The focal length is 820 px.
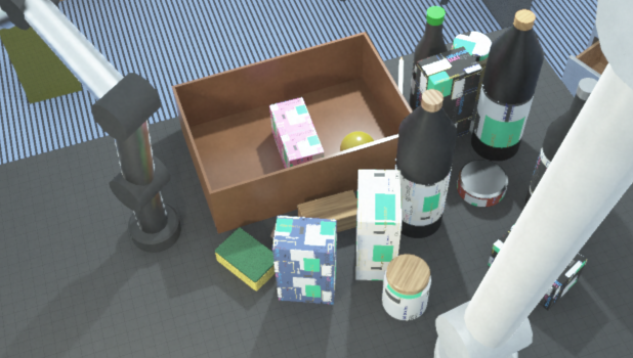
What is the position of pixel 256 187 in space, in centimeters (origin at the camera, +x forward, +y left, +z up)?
(137.5, 10.0, -1.5)

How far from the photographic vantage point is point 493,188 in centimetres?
144.2

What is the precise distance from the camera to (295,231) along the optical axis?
49.08 inches

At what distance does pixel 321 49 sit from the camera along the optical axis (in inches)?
61.01

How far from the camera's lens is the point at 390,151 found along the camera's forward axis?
143.2cm

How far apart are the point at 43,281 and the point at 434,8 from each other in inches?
32.33

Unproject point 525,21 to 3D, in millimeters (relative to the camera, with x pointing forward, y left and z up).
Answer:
(1292, -324, 243)

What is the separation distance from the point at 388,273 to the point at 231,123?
0.489 m

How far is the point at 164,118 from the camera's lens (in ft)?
9.192

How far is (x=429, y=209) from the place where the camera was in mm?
1357

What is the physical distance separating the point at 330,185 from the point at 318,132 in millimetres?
160

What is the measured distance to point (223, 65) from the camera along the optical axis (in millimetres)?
2945

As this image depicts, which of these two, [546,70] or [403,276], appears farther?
[546,70]

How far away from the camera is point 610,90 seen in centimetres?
67.1

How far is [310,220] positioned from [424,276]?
194mm
